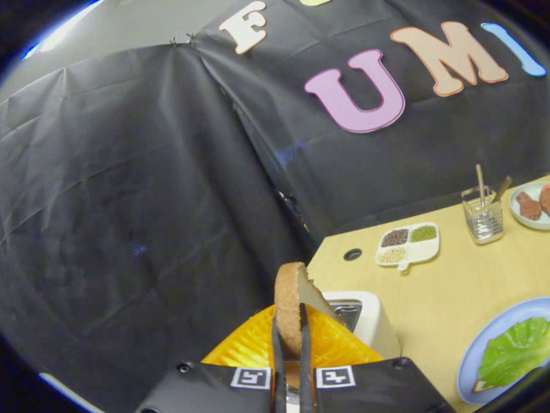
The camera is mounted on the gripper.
Question: What's the camera depth reading for the point at <188, 181> (centimeters)?
Answer: 70.3

Question: Is the point at <216, 150> nearer than 120 centimetres to the camera or not?
Answer: Yep

Question: nearer the camera? the point at <320, 374> or the point at <200, 157>
Answer: point at <320, 374>

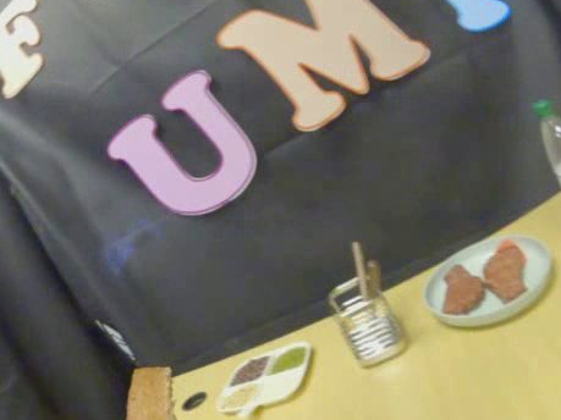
Question: What's the camera depth reading for the point at <416, 398> (centimeters)?
Answer: 41.0

Question: Is the point at <224, 357> nearer than 60 centimetres to the camera or not?
Answer: Nope

Question: nearer the camera? the point at <289, 26> or the point at <179, 318>
Answer: point at <289, 26>

